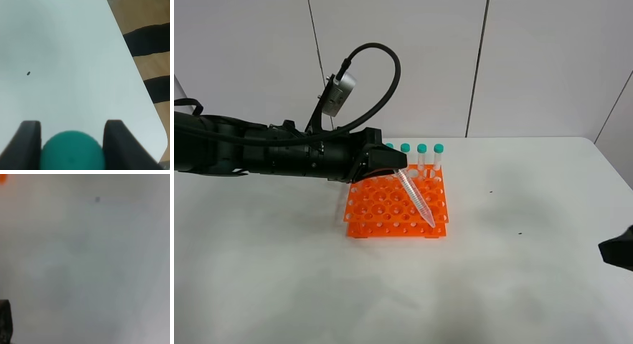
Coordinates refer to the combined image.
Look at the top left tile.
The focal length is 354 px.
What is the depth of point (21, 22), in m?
0.459
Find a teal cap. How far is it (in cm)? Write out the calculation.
Location: (72, 163)
Opposite edges: (40, 164), (104, 164)
Apparent size = 104 - 40 = 64 px
Real size ~ 1.9 cm
Depth = focal length * real size / apparent size = 354 * 1.9 / 64 = 10.5 cm
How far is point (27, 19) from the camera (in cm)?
47.1
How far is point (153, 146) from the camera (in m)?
0.631
